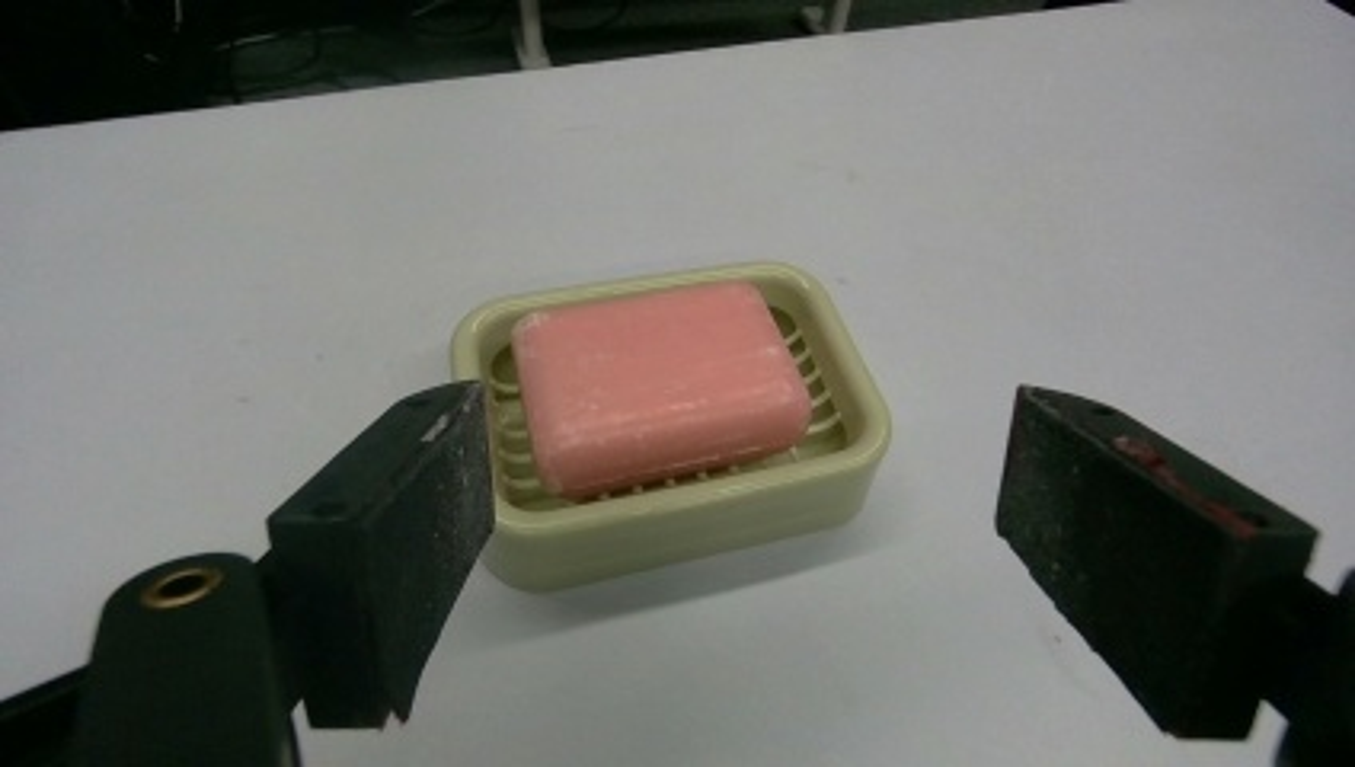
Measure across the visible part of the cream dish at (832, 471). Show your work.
Physical size ≈ 9.0 cm
Opposite edges: (649, 277), (700, 554)
Apparent size = √((700 - 649)² + (554 - 277)²) = 282 px
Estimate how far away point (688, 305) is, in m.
0.204
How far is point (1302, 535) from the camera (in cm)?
6.2
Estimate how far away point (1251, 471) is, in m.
0.239
